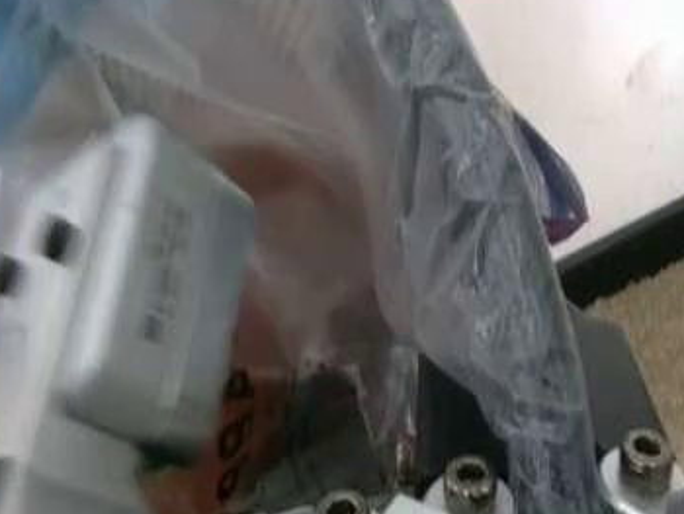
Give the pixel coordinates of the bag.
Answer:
(403, 126)

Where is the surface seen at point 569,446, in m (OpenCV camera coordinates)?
(0.033, 0.021, 0.087)

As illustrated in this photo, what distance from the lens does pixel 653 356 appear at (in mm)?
494

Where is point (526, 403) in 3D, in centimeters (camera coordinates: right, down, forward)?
(2.8, 1.6, 9.2)

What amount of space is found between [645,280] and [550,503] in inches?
20.31

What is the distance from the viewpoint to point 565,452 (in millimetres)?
87

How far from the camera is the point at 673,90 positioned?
1.550ft

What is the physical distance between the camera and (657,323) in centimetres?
51.0

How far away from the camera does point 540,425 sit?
0.089 metres

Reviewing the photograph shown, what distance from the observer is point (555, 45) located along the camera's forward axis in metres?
0.445

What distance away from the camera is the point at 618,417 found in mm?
96

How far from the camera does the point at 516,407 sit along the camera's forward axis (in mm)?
92
